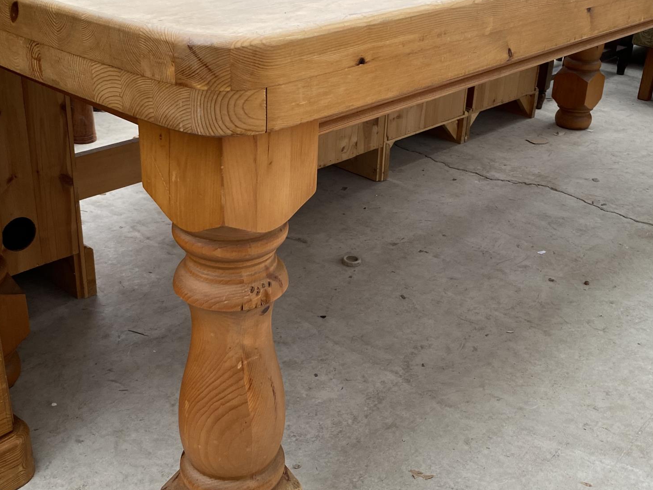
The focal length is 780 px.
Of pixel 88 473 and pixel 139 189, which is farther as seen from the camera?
pixel 139 189

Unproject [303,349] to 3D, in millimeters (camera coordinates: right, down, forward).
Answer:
(-44, 202, 1529)

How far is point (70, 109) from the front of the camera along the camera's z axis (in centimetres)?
151

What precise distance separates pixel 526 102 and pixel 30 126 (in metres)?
1.89

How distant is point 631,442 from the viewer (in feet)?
4.29

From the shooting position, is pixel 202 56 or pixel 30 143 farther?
pixel 30 143

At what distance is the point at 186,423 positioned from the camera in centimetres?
90

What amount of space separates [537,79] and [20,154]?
1983mm

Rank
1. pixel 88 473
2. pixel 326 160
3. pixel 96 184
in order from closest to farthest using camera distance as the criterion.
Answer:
pixel 88 473, pixel 96 184, pixel 326 160

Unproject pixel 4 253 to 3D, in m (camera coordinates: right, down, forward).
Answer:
(-0.61, 0.01, 1.51)

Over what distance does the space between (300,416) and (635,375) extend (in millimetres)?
653

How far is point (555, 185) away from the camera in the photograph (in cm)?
231

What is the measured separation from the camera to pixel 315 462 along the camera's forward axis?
49.3 inches

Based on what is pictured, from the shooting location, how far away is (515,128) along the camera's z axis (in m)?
2.77

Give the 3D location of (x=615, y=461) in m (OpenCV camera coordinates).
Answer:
(0.47, 0.35, 1.26)

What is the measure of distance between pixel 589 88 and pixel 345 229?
1.22 metres

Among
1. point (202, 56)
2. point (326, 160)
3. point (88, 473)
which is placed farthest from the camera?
point (326, 160)

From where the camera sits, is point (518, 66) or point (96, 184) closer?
point (518, 66)

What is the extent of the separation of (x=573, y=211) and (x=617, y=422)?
0.91 metres

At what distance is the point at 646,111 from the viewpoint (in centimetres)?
306

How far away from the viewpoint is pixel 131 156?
179 centimetres

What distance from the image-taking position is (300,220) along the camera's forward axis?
206 centimetres

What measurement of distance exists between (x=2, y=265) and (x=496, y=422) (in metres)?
0.87
